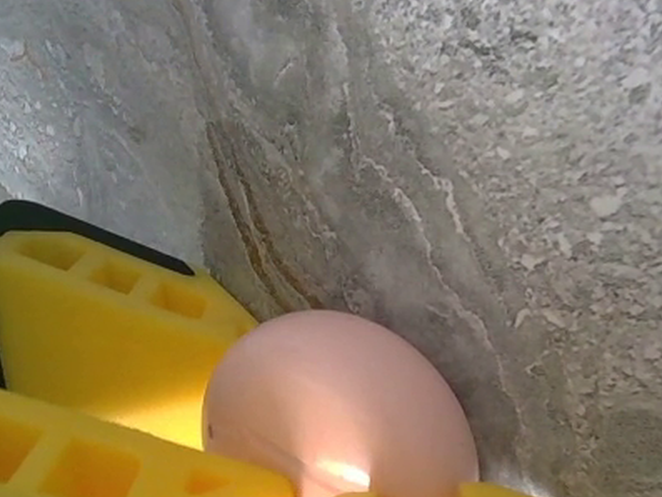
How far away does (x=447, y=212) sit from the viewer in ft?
0.309

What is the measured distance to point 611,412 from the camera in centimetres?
8.3

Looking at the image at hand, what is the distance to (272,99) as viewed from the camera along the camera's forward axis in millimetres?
116

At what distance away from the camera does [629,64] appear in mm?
70

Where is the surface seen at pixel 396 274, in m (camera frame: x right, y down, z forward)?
(0.011, 0.004, 0.105)

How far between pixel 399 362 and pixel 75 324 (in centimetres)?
6.0

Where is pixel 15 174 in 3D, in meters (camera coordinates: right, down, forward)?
(-0.094, -0.022, 0.209)

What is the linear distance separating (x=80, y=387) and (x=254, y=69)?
6.5cm

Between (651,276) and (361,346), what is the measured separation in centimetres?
4.2

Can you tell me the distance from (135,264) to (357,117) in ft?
0.193

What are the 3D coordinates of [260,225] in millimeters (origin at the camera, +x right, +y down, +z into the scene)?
(-13, -4, 128)

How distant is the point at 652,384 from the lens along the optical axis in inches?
3.05

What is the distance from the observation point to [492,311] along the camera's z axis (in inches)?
3.65

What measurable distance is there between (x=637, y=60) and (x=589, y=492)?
0.194 ft

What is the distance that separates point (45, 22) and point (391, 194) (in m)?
0.113

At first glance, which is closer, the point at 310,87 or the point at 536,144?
the point at 536,144

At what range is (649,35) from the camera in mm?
68

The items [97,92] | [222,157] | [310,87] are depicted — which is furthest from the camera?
[97,92]

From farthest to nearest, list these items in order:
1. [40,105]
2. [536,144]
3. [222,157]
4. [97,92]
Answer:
1. [40,105]
2. [97,92]
3. [222,157]
4. [536,144]

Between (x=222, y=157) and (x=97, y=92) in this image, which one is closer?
(x=222, y=157)

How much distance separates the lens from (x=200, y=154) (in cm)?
13.6

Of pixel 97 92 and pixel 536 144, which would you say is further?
pixel 97 92

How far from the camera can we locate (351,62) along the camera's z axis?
10.1 centimetres
